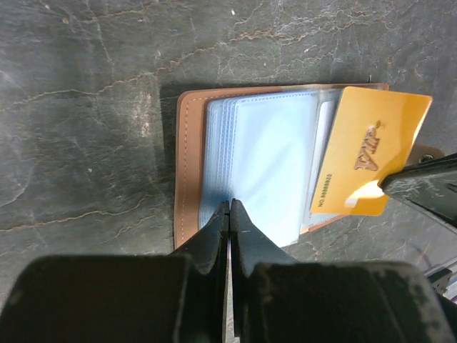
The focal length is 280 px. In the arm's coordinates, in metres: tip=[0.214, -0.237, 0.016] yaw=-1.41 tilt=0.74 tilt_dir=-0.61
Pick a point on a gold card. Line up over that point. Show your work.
Gold card: at (376, 125)
Going straight down, the gripper lands at: (220, 202)
Gap right in the picture ≈ 0.092 m
Gap up in the picture ≈ 0.038 m
Picture right, in the arm's axes = (cos(yaw), sin(yaw)) = (cos(-1.41), sin(-1.41)) = (0.160, -0.987)
Picture up, in the arm's axes = (-sin(yaw), cos(yaw)) = (0.987, 0.160)
Move = gap right × picture right + gap up × picture up = 0.092 × (0.160, -0.987) + 0.038 × (0.987, 0.160) = (0.052, -0.085) m
Goal = tip + move = (0.214, -0.237) + (0.052, -0.085) = (0.266, -0.322) m
Length of the move = √(0.052² + (-0.085)²) = 0.100 m
Already lined up (within 0.02 m)? 0.100 ≥ 0.02, so no
